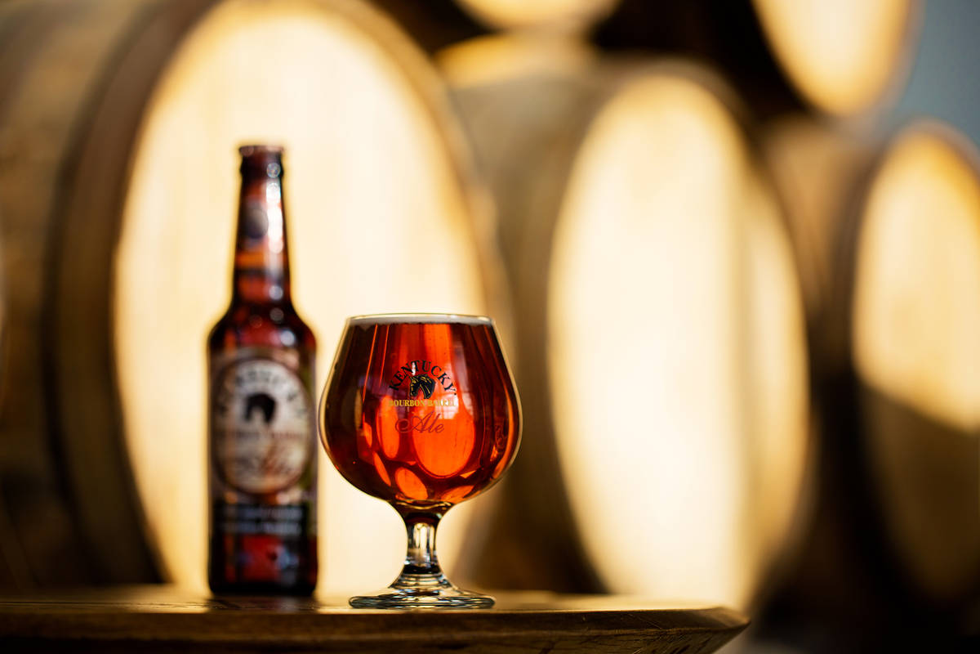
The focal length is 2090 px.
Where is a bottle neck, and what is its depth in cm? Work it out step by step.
Position in the image: (261, 235)
Edge pixels: (261, 152), (261, 303)
Size in the image = 303 - 152 = 151 px
Actual size ≈ 8.2 cm
Depth = focal length × actual size / size in the image = 2090 × 8.2 / 151 = 113.5 cm
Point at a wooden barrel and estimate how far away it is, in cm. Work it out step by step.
Position in the image: (641, 327)
Edge pixels: (594, 60), (688, 593)
Size in the image = √((688 - 594)² + (593 - 60)²) = 541 px
Actual size ≈ 47.9 cm
Depth = focal length × actual size / size in the image = 2090 × 47.9 / 541 = 185.0 cm
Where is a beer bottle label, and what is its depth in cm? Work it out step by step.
Position in the image: (260, 427)
Edge pixels: (256, 358), (265, 494)
Size in the image = √((265 - 256)² + (494 - 358)²) = 136 px
Actual size ≈ 7.2 cm
Depth = focal length × actual size / size in the image = 2090 × 7.2 / 136 = 110.6 cm
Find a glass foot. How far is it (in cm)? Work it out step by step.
Position in the image: (422, 595)
Edge pixels: (351, 598), (492, 598)
Size in the image = 492 - 351 = 141 px
Actual size ≈ 6.8 cm
Depth = focal length × actual size / size in the image = 2090 × 6.8 / 141 = 100.8 cm
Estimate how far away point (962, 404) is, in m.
2.56
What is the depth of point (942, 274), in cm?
254.9
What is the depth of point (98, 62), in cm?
125.5
